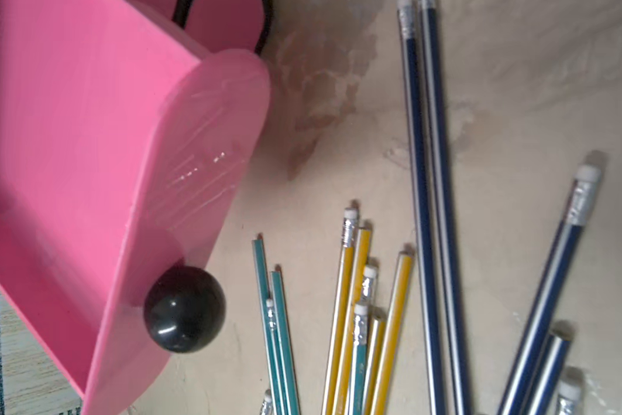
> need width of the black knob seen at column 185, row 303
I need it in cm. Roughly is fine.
Roughly 3 centimeters.
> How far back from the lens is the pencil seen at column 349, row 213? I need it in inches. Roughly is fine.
Around 8 inches.
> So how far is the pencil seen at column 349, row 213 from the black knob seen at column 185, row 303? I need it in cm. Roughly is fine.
I'd say 11 centimeters.
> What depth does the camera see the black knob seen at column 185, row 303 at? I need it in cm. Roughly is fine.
14 centimeters or so.
